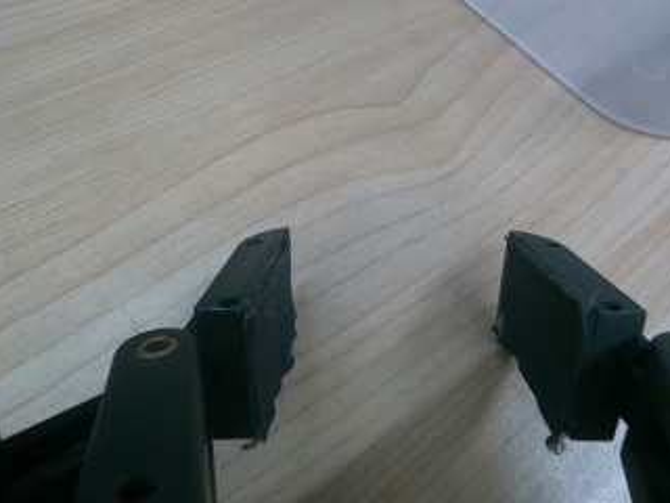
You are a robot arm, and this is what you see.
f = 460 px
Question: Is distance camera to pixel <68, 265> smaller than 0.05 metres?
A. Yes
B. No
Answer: B

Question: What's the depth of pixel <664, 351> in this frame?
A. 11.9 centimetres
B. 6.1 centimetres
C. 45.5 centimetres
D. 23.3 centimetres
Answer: B

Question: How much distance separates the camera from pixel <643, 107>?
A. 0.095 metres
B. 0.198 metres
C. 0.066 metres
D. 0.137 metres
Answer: D

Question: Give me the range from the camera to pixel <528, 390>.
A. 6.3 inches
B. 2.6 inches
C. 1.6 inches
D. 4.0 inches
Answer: D

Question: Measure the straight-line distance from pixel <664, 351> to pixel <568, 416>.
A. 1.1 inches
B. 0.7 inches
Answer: B

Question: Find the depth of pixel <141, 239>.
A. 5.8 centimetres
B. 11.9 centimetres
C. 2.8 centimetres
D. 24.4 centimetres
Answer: B

